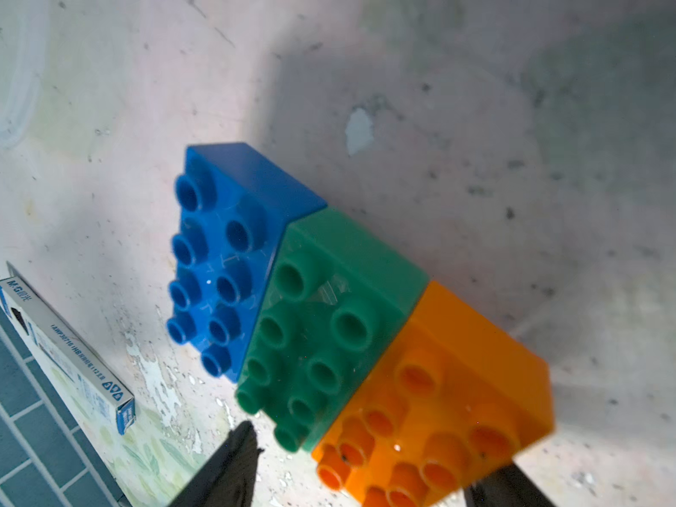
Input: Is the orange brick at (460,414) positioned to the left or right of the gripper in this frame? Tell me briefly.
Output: Relative to my fingers, the orange brick at (460,414) is on my right.
